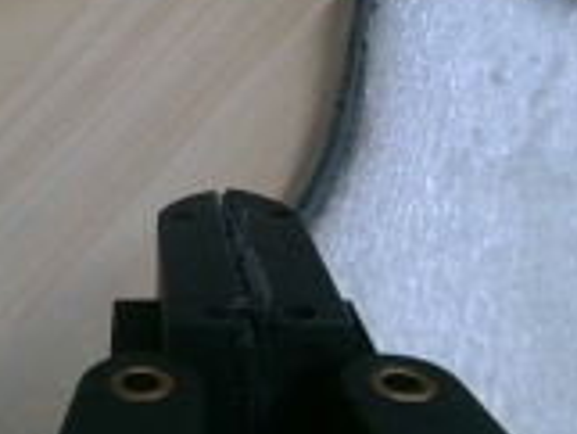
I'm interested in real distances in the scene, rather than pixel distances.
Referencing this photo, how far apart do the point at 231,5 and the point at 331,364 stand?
13.9cm

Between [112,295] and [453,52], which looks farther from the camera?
[453,52]

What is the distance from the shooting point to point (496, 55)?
200 mm

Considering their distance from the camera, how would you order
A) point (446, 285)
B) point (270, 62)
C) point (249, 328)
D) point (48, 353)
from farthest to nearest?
point (270, 62) → point (446, 285) → point (48, 353) → point (249, 328)

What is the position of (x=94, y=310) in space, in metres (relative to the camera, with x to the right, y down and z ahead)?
(-0.038, 0.018, 0.148)

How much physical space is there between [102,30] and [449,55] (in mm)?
84

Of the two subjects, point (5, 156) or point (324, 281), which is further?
point (5, 156)

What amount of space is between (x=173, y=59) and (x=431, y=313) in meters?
0.083

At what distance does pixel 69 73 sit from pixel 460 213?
92 mm

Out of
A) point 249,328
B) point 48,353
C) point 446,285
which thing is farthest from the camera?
point 446,285

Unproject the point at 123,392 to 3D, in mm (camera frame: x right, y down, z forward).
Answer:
(-15, 16, 69)

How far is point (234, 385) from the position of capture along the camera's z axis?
7.9 cm

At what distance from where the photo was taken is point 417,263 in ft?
0.540

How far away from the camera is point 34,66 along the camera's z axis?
0.571 ft

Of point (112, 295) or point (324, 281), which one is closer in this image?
point (324, 281)

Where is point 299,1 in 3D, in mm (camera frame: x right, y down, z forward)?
(2, -56, 206)

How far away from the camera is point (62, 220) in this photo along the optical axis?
0.512 feet

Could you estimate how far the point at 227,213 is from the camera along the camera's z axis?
10.7 cm

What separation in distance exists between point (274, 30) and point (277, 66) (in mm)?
12

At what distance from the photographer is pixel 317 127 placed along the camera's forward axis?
186 millimetres

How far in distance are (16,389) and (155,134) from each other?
2.56 inches

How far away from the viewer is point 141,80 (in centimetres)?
18.0

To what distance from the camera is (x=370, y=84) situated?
187mm
